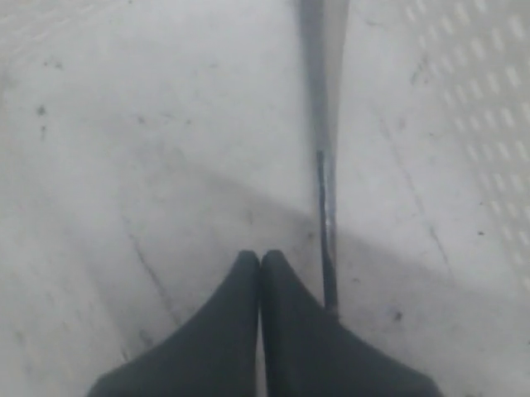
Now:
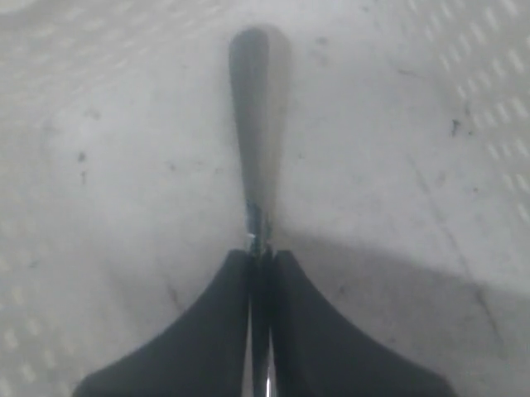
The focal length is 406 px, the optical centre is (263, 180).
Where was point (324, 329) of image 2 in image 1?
on the gripper
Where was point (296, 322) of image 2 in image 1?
on the gripper
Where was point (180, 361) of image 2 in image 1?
on the gripper
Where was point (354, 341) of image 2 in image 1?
on the gripper
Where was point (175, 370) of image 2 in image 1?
on the gripper
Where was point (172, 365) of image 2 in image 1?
on the gripper
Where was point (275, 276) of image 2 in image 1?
on the gripper
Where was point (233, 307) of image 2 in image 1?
on the gripper
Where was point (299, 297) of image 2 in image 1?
on the gripper
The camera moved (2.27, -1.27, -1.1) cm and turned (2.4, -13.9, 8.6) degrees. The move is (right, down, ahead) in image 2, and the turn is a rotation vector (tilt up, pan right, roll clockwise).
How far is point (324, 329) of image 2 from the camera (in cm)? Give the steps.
Match in image 1: it moves with the camera, so can't triangulate
Estimated depth ≈ 7.4 cm
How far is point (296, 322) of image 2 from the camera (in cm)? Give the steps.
Match in image 1: it moves with the camera, so can't triangulate
Estimated depth ≈ 7.8 cm
